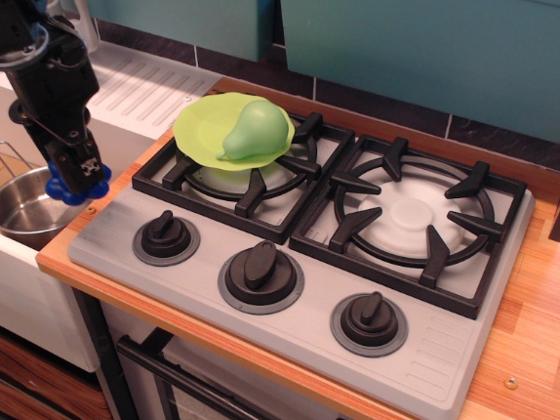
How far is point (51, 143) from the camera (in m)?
0.439
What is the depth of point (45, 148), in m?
0.438
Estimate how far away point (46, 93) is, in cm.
36.9
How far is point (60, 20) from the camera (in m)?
0.367
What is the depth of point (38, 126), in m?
0.422
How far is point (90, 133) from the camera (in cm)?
39.1
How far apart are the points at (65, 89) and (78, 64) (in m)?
0.018
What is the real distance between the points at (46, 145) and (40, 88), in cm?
8.0
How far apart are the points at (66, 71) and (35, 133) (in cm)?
7.4
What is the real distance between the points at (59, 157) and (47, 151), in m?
0.066
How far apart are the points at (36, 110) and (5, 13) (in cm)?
6.6
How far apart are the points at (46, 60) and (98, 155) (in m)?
0.072
